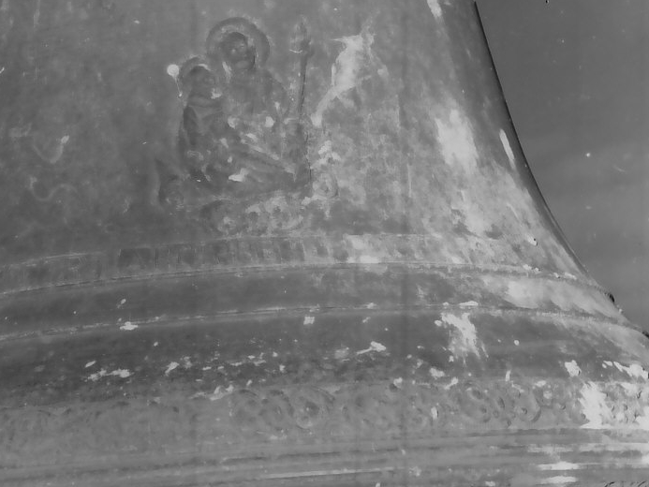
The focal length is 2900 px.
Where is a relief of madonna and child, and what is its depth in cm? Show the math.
Location: (239, 127)
Edges: (227, 223), (250, 22)
Size in pixels = √((250 - 227)² + (223 - 22)²) = 202 px
Real size ≈ 11.0 cm
Depth = focal length · real size / size in pixels = 2900 · 11.0 / 202 = 157.9 cm
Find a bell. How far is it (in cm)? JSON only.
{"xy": [212, 204], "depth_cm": 155.1}
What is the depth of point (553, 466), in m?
1.48
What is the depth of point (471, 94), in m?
1.68
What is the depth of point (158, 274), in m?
1.52
